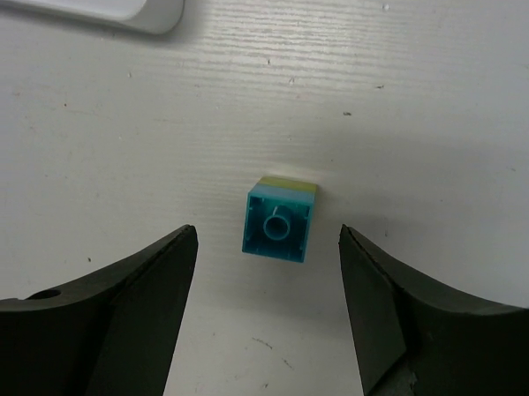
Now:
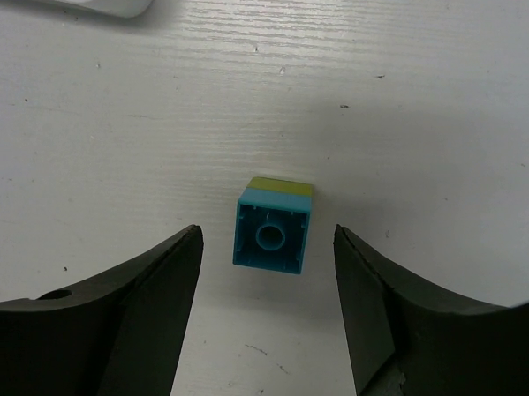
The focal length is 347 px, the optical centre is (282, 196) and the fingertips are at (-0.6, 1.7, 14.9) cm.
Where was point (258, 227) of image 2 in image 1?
[265, 218]
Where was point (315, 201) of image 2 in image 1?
[320, 200]
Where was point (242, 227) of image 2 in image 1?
[251, 217]
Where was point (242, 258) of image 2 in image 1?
[251, 247]
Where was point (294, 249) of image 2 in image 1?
[298, 239]
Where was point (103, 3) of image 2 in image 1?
[138, 22]
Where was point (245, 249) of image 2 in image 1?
[254, 238]
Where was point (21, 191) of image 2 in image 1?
[55, 187]
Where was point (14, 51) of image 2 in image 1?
[58, 62]
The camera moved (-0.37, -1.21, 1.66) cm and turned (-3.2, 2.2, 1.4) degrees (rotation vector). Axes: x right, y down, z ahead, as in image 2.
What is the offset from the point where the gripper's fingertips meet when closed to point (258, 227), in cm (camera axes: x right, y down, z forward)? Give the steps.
Match in image 1: (265, 218)
Lens distortion: small
With the camera's turn undone = (265, 218) rotated by (3.2, -2.2, -1.4) degrees = (252, 199)
Shift in y = 199 - 227 = -28 px
Pixels from centre = 199 - 196 = 3 px
Depth = (focal length * move down - pixels from centre * move ahead) / shift = (347 * (-1.21) - 3 * 1.66) / (-28) = (-419.87 - 4.98) / (-28) = -424.85 / (-28) = 15.2 cm
Right of the camera = (x - centre x) * depth / focal length = (258 - 282) * 15.2 / 347 = -1.1 cm
Down from the camera = (y - centre y) * depth / focal length = (227 - 196) * 15.2 / 347 = 1.4 cm
From the fingertips = (right, down, depth) - fingertips = (-1.1, 1.4, 15.2) - (-0.6, 1.7, 14.9) = (-0.5, -0.3, 0.3) cm
Between the fingers? yes
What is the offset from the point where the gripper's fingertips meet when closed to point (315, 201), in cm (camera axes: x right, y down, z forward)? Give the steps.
Match in image 1: (320, 200)
Lens distortion: small
With the camera's turn undone = (320, 200) rotated by (3.2, -2.2, -1.4) degrees = (306, 180)
Shift in y = 180 - 201 = -21 px
Pixels from centre = 180 - 196 = -16 px
Depth = (focal length * move down - pixels from centre * move ahead) / shift = (347 * (-1.21) - (-16) * 1.66) / (-21) = (-419.87 - (-26.56)) / (-21) = -393.31 / (-21) = 18.7 cm
Right of the camera = (x - centre x) * depth / focal length = (315 - 282) * 18.7 / 347 = 1.8 cm
Down from the camera = (y - centre y) * depth / focal length = (201 - 196) * 18.7 / 347 = 0.3 cm
From the fingertips = (right, down, depth) - fingertips = (1.8, 0.3, 18.7) - (-0.6, 1.7, 14.9) = (2.4, -1.4, 3.8) cm
Between the fingers? no
